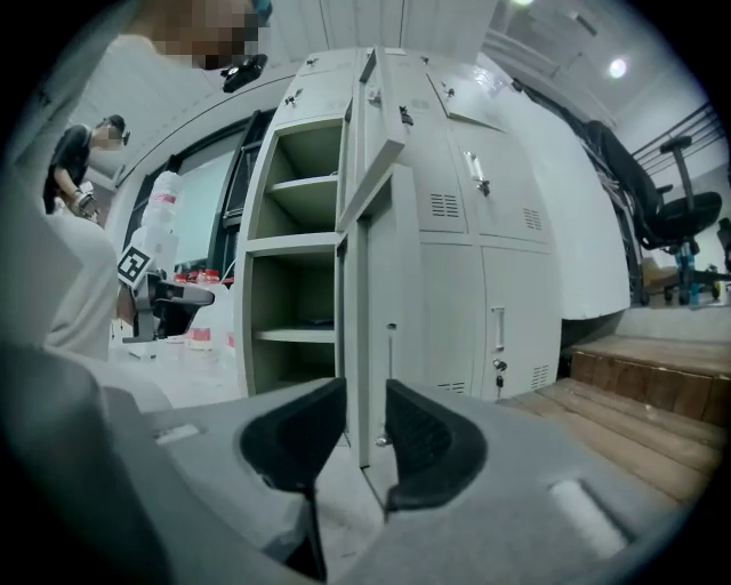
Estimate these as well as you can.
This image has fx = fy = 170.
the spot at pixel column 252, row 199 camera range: 39.9cm
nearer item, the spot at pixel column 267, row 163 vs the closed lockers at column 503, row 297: the closed lockers at column 503, row 297
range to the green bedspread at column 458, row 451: not in the image
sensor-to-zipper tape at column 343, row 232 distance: not visible
